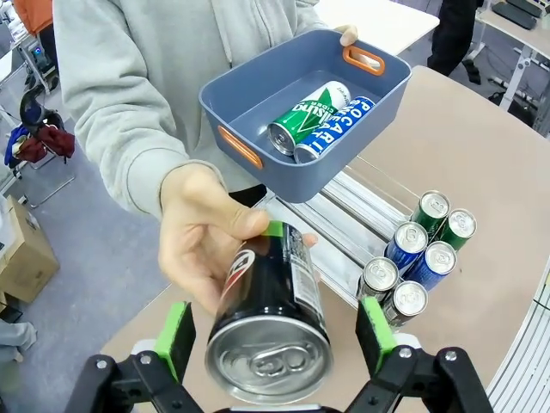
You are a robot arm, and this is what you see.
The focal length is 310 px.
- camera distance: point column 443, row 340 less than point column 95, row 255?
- yep
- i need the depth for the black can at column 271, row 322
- 10.2 cm
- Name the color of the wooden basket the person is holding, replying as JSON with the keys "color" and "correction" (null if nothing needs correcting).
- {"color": "blue-grey", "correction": "The basket looks like plastic, not wood."}
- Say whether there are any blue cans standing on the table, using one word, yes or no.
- Yes
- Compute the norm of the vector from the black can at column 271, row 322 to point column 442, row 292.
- 52.8 cm
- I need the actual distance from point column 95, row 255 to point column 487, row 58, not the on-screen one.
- 377.1 cm
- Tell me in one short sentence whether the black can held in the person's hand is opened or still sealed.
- The black can is still sealed, with its tab in place.
